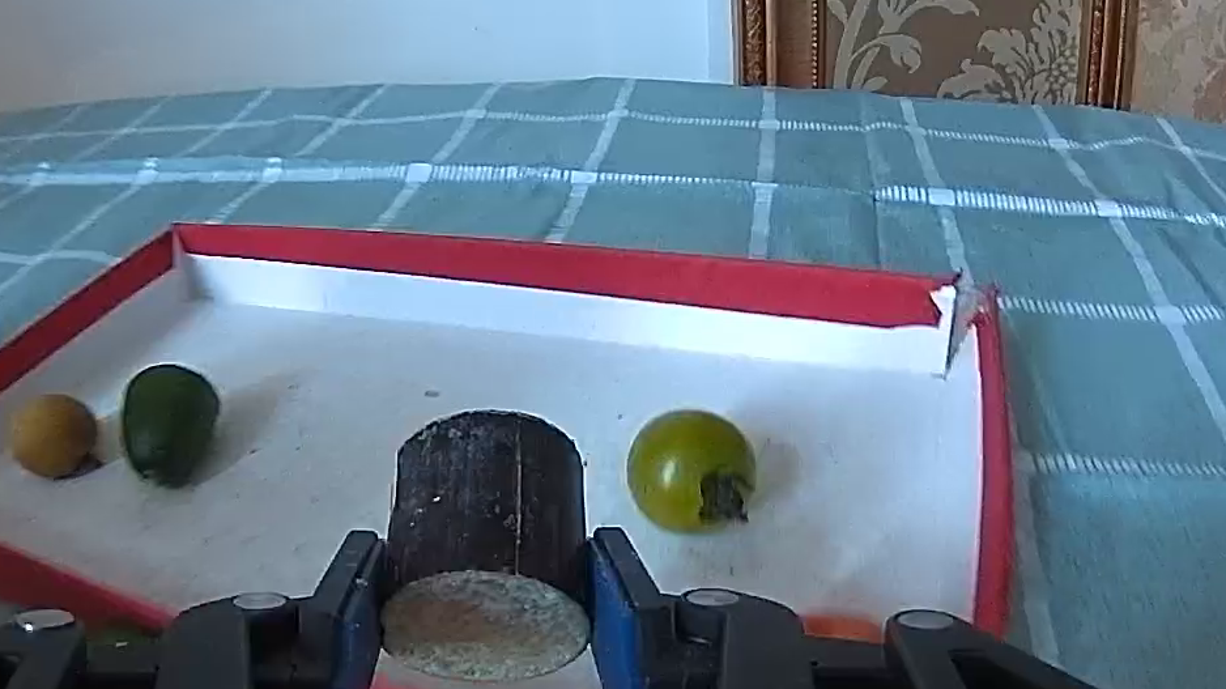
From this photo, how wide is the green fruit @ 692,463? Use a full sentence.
A gripper closing on the green fruit @ 692,463 needs an opening of about 3.3 cm.

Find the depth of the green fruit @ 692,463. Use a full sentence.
Measured from the camera, the green fruit @ 692,463 is 24.4 cm away.

